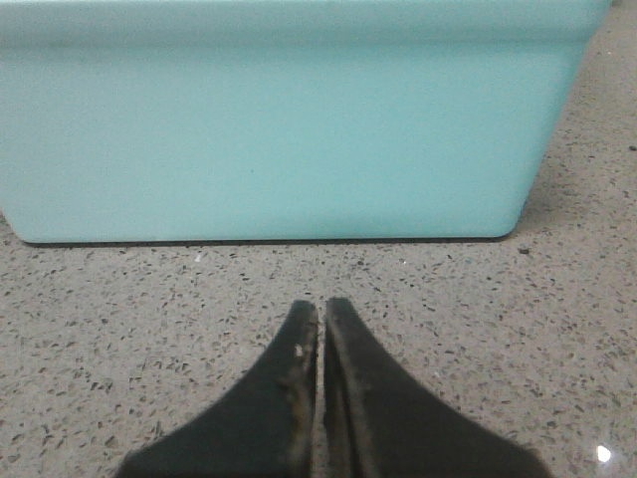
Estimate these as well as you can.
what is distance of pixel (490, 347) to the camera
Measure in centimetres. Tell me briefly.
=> Seen from the camera, pixel (490, 347) lies at a depth of 17.3 centimetres.
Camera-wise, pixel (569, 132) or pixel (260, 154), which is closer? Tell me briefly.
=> From the camera's viewpoint, the closer of pixel (569, 132) and pixel (260, 154) is pixel (260, 154).
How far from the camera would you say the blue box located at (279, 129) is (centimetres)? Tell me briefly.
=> The range from the camera to the blue box located at (279, 129) is 17.8 centimetres.
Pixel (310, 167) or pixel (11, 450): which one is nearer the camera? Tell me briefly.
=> Between pixel (310, 167) and pixel (11, 450), the one more in the foreground is pixel (11, 450).
